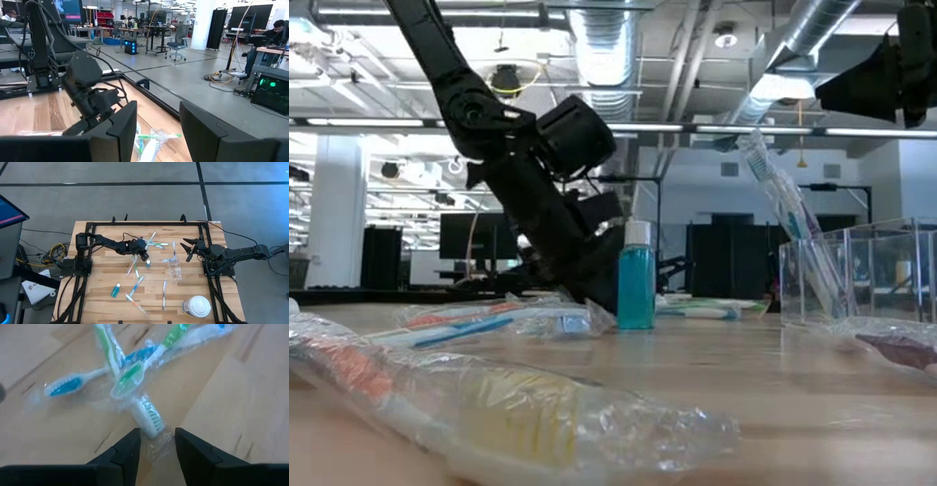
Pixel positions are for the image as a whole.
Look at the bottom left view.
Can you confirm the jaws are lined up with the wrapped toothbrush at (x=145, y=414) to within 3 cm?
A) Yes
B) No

A

